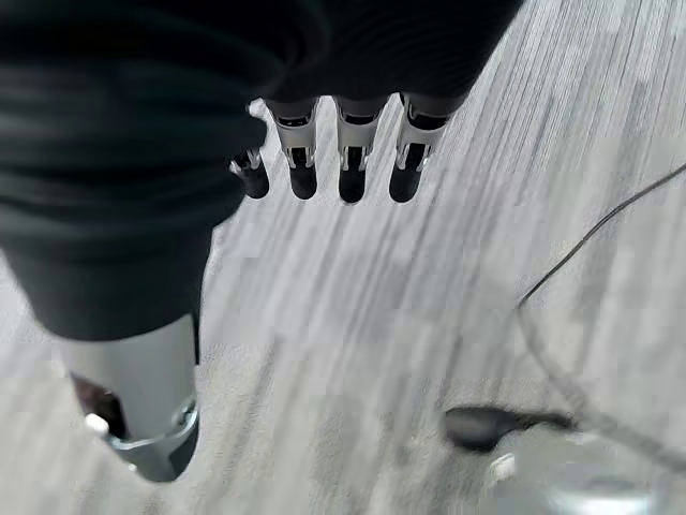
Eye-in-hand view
Operator: Is the spot at (x=345, y=148) or the spot at (x=438, y=152) the nearer one?
Robot: The spot at (x=345, y=148).
Operator: Depth reading at the spot at (x=298, y=134)? I need it in mm.
Robot: 148 millimetres.
Operator: Camera distance of the spot at (x=555, y=188)? I need it in mm.
Robot: 568 millimetres.
Operator: How far away from the viewer does the spot at (x=229, y=82) sit? I need it in mm.
Robot: 64 millimetres.
